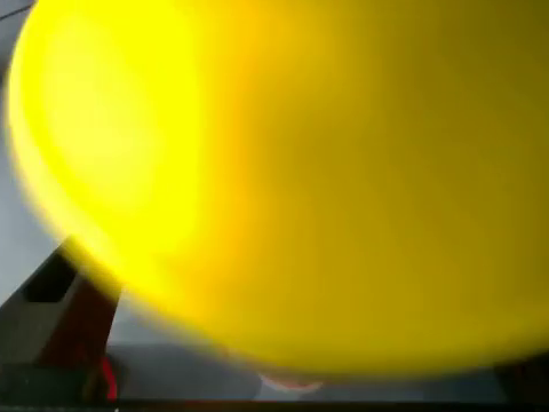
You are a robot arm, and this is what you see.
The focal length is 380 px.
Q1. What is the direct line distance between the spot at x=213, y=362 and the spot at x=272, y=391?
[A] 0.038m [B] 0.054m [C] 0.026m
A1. [A]

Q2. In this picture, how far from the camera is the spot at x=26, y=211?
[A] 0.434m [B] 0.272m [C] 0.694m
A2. [B]

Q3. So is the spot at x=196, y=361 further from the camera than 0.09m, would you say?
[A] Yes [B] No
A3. [A]

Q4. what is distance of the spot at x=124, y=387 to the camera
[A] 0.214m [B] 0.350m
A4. [A]

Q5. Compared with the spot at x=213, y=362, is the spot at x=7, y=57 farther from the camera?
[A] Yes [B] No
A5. [A]

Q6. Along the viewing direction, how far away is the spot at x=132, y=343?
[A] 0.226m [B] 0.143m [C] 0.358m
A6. [A]

